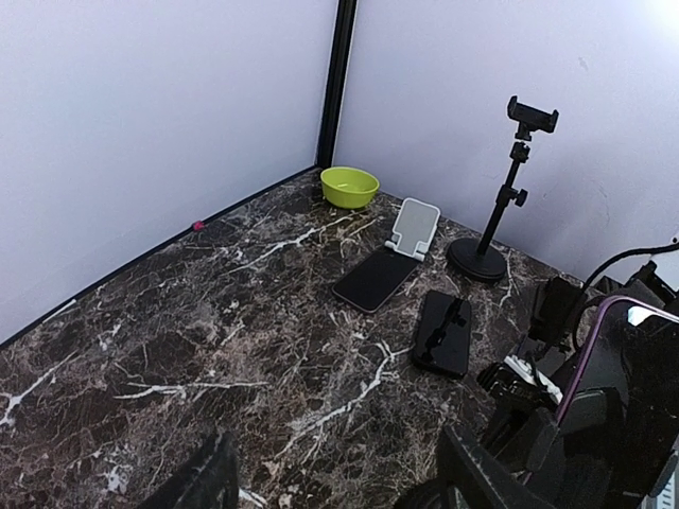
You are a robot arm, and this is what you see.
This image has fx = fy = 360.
**Tell me how far into the scene the surface at (65, 459) sits, measured from the camera. Report lengths in mm. Say it as you would aloud.**
two hundred fifty millimetres

**Depth estimate for the surface at (163, 434), please. Report lengths in mm. Say it as you would aloud.**
three hundred two millimetres

**Please report the distance between the lens and the surface at (611, 210). Report lengths in mm. Say it as you would aloud.**
five hundred eighty millimetres

**Depth reading at the surface at (637, 330) in mm? Say it as you would aloud.**
two hundred fifteen millimetres

**I need to know: is the surface at (100, 273) nearer the camera than the surface at (87, 44) is? Return a boolean.**
false

**What's the range from the camera to the surface at (319, 389) in mm? Say it as you would aloud.**
three hundred seventy-five millimetres

